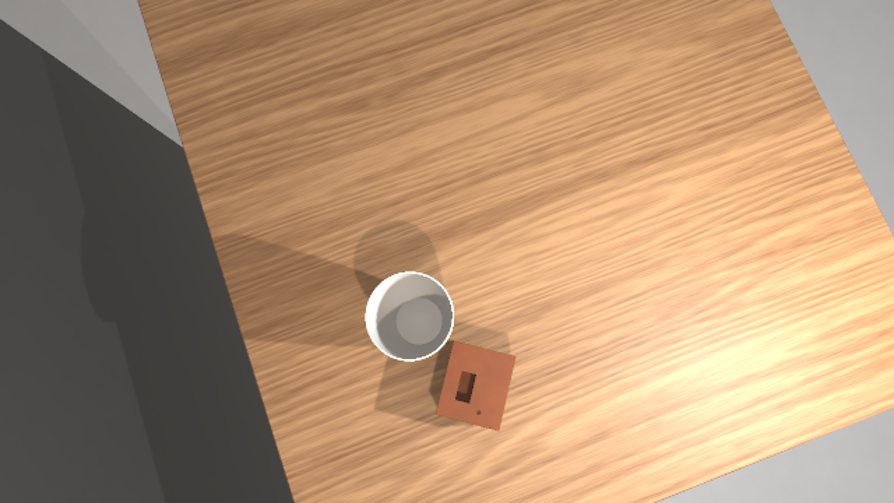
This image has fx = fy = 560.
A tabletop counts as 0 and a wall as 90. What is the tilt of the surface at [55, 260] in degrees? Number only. 90
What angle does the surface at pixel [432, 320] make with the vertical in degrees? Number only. 90
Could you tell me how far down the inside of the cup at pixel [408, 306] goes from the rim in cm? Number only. 14
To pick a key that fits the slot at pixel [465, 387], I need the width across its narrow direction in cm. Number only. 2
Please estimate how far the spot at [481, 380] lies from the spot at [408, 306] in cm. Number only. 14
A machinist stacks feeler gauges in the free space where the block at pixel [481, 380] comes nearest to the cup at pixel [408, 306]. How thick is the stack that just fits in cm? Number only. 1
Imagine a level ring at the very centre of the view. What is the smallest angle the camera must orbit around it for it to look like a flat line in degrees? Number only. 81
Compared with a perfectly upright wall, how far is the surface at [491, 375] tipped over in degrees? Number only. 90
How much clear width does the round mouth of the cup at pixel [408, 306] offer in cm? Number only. 9
